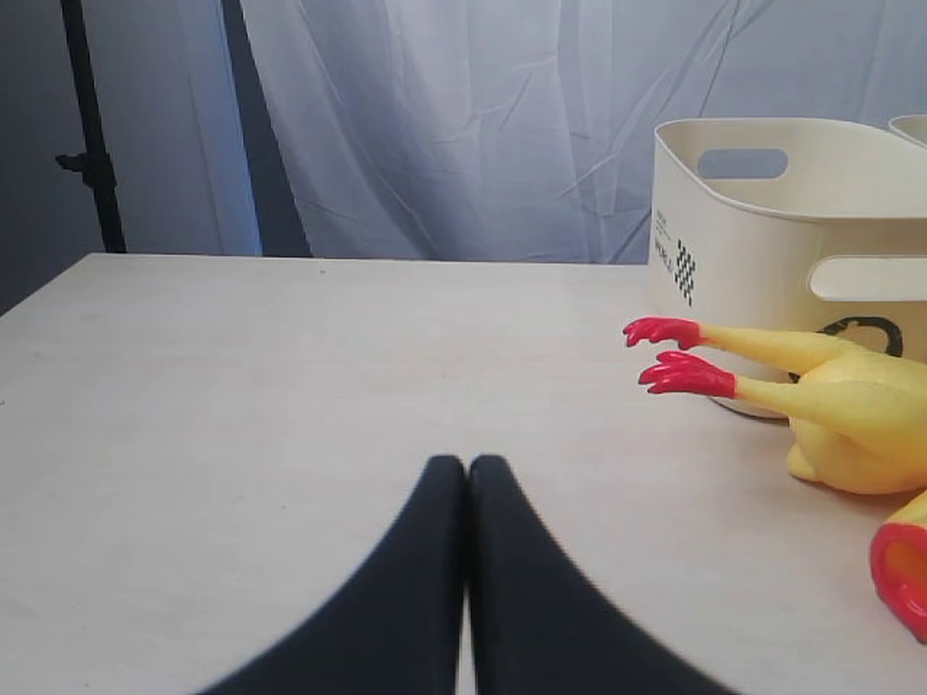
What would a ruler say the red feet at x=681, y=372 is, lengthwise, in cm?

4.3 cm

How far into the scene is the small rubber chicken, counting from the camera, in cm?

35.4 cm

